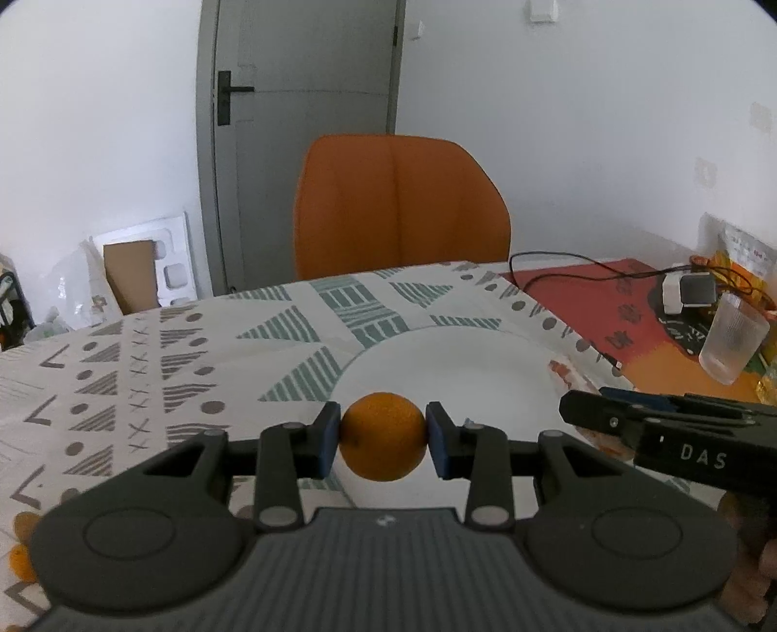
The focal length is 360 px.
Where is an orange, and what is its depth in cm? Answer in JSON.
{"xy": [381, 429], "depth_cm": 13.1}
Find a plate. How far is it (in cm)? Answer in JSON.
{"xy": [486, 376], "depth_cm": 28.1}
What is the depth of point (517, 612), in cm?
3.6
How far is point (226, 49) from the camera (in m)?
1.02
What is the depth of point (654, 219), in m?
0.63
